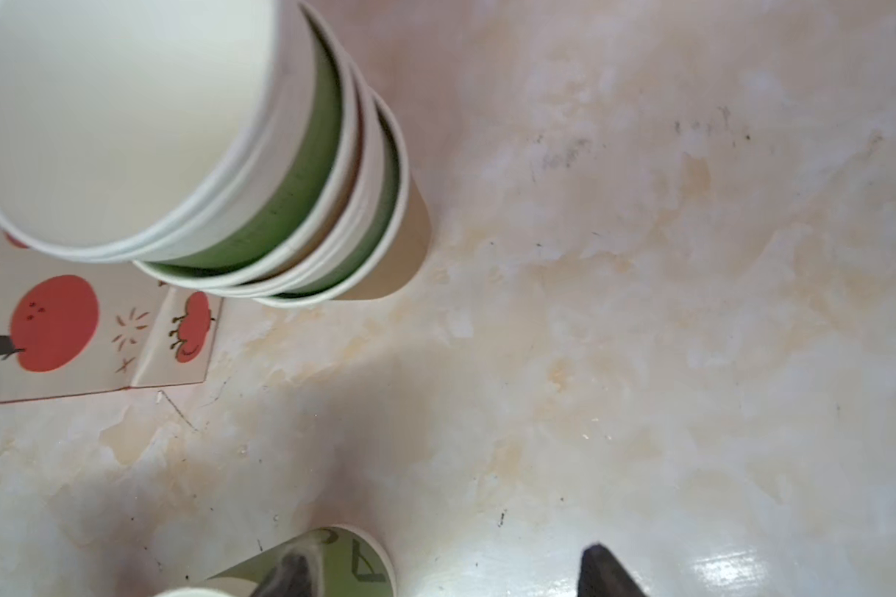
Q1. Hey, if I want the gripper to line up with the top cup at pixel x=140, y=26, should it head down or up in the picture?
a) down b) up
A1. b

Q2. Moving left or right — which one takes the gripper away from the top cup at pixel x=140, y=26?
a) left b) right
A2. b

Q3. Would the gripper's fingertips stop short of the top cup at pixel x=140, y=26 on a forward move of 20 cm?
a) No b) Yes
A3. a

